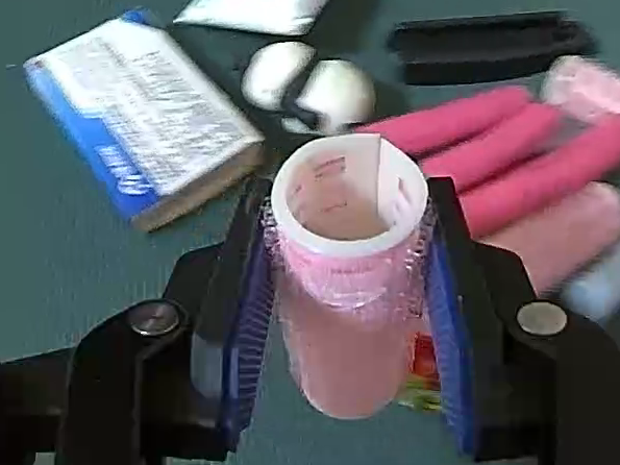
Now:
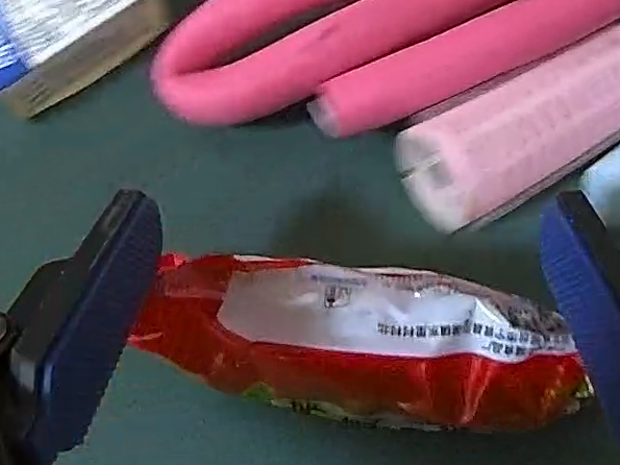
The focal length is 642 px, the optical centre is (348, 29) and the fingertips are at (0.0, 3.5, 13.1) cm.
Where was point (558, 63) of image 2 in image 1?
[552, 211]
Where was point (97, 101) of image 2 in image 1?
[203, 221]
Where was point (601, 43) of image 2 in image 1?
[581, 196]
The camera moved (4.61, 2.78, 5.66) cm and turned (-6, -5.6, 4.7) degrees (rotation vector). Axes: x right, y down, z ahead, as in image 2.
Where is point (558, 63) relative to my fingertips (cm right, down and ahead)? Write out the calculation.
Match in image 1: (552, 211)
Lens distortion: too large to triangulate
Depth ≈ 15.5 cm
Right of the camera ≈ 5.3 cm
Down from the camera ≈ 0.9 cm
From the fingertips = (right, down, depth) - fingertips = (5.3, 0.9, 15.5) - (0.0, 3.5, 13.1) = (5.3, -2.6, 2.4) cm
Between the fingers? no
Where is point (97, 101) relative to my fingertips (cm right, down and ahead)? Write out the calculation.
Match in image 1: (203, 221)
Lens distortion: noticeable, but triangulation still works here
Corrected for the turn = (203, 221) rotated by (6, 5.6, -4.7) degrees = (283, 156)
Parallax in x = 283 - 97 = 186 px
Pixels from centre = 283 - 348 = -65 px
Depth = (focal length × move right - pixels from centre × move ahead) / parallax = (642 × 4.61 - (-65) × 5.66) / 186 = (2959.62 - (-367.9)) / 186 = 3327.52 / 186 = 17.9 cm
Right of the camera ≈ -7.4 cm
Down from the camera ≈ 2.1 cm
From the fingertips = (right, down, depth) - fingertips = (-7.4, 2.1, 17.9) - (0.0, 3.5, 13.1) = (-7.4, -1.4, 4.8) cm
Between the fingers? no
